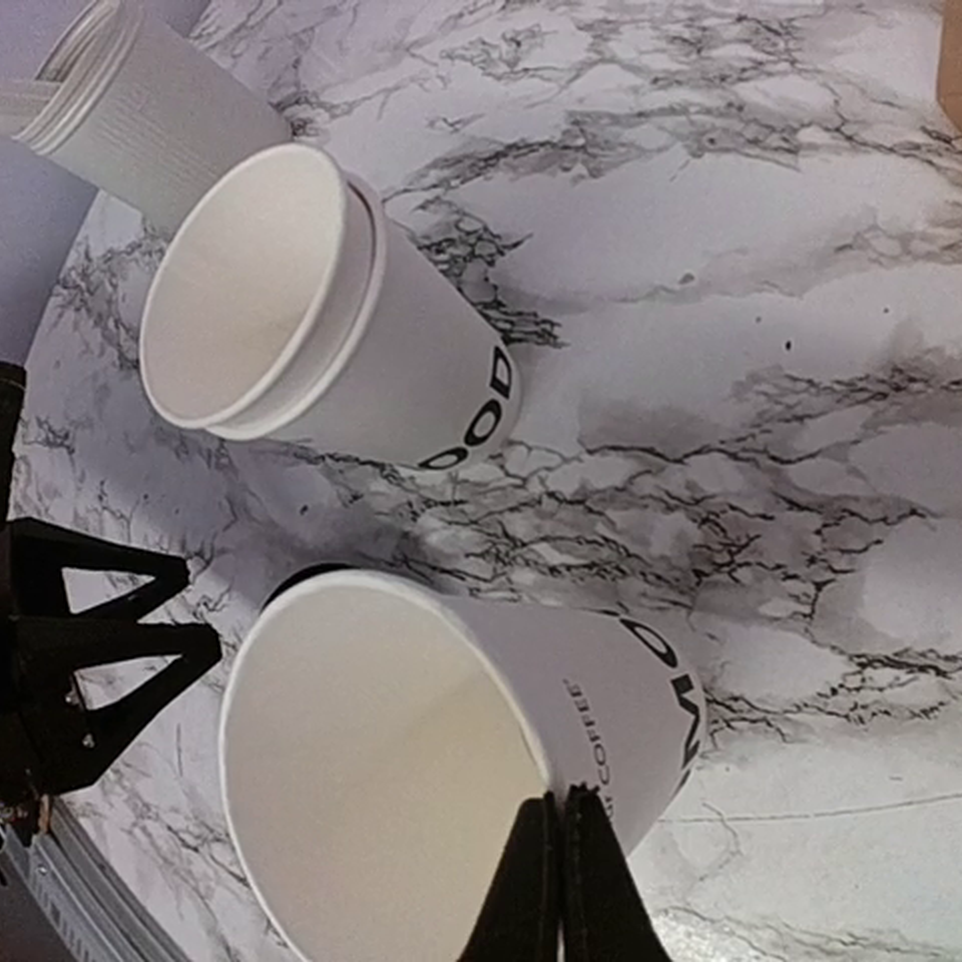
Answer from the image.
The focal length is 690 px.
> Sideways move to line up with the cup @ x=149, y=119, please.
Left by 219 mm.
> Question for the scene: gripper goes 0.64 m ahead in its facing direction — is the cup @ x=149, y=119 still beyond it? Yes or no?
No.
